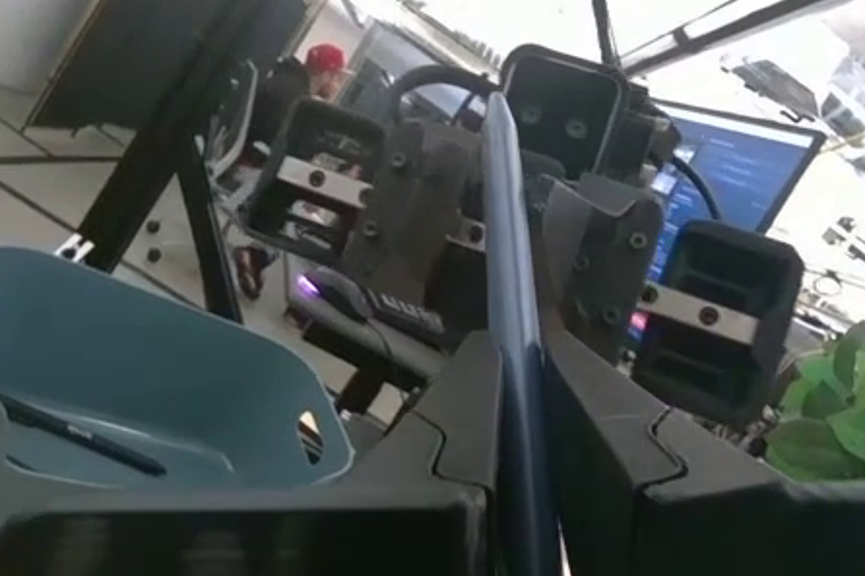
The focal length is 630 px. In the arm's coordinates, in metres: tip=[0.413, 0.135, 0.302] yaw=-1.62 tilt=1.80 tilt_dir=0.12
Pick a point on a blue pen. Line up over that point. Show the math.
Blue pen: at (505, 313)
Where the gripper would land: (518, 352)
Offset right in the picture ≈ -0.006 m
Offset up in the picture ≈ -0.002 m
Picture right, in the arm's axes = (cos(yaw), sin(yaw)) = (cos(-1.62), sin(-1.62)) = (-0.049, -0.999)
Picture up, in the arm's axes = (-sin(yaw), cos(yaw)) = (0.999, -0.049)
Move = offset right × picture right + offset up × picture up = -0.006 × (-0.049, -0.999) + (-0.002) × (0.999, -0.049) = (-0.002, 0.006) m
New position = tip + move = (0.413, 0.135) + (-0.002, 0.006) = (0.411, 0.141) m
Distance to move = √((-0.002)² + 0.006²) = 0.006 m
Lined up already (within 0.02 m)? 0.006 < 0.02, so yes
